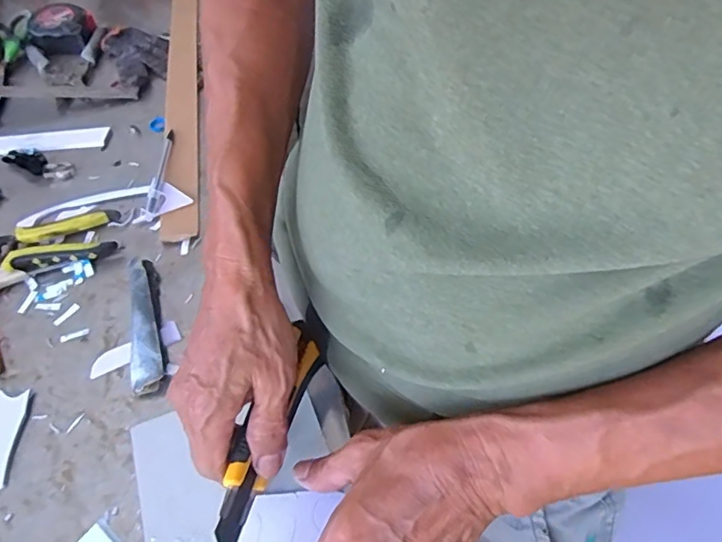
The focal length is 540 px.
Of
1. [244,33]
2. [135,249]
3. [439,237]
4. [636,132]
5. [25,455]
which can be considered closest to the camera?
[636,132]

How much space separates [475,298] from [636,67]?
0.12 m

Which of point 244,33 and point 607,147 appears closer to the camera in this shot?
point 607,147

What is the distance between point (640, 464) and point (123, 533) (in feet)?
1.11

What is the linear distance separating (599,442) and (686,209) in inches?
5.14

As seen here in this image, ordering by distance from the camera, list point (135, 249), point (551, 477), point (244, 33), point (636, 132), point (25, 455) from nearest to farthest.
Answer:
point (636, 132)
point (551, 477)
point (244, 33)
point (25, 455)
point (135, 249)

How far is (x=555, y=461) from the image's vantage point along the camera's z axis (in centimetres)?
27.3

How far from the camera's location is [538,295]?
0.24m

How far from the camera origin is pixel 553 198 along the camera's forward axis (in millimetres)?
217

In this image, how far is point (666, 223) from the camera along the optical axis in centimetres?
19.9

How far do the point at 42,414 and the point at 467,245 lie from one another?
38.8 centimetres

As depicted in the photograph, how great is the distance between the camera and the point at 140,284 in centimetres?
49.7

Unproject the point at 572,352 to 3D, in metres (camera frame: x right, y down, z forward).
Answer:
(0.100, 0.039, 0.253)

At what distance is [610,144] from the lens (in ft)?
0.64

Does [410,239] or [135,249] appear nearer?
[410,239]

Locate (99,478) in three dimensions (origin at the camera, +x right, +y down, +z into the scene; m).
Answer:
(-0.195, 0.155, 0.405)

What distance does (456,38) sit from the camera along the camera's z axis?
195 millimetres

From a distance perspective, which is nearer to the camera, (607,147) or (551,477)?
(607,147)

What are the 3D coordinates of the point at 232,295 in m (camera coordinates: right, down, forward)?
(-0.076, 0.014, 0.321)

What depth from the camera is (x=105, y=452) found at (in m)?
0.42

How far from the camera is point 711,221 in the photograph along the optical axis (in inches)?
7.45

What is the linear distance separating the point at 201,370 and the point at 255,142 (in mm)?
146

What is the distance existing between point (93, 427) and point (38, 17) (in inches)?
25.59
